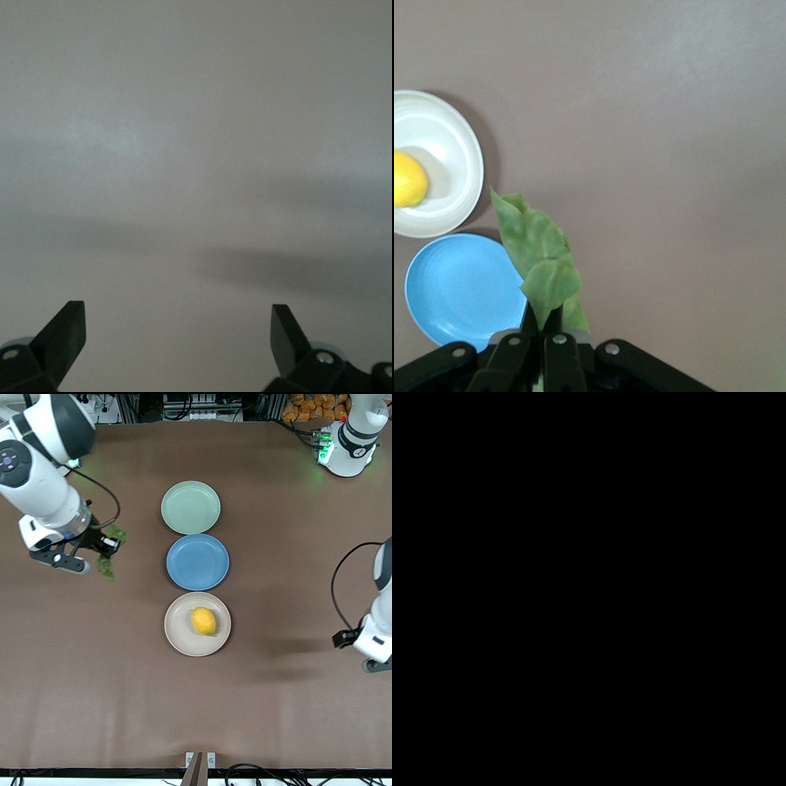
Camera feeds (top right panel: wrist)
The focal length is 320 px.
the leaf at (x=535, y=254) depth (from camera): 14cm.
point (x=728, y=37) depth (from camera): 37cm.
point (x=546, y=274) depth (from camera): 13cm.
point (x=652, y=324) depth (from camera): 46cm.
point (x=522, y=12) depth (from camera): 37cm.
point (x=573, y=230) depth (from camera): 43cm.
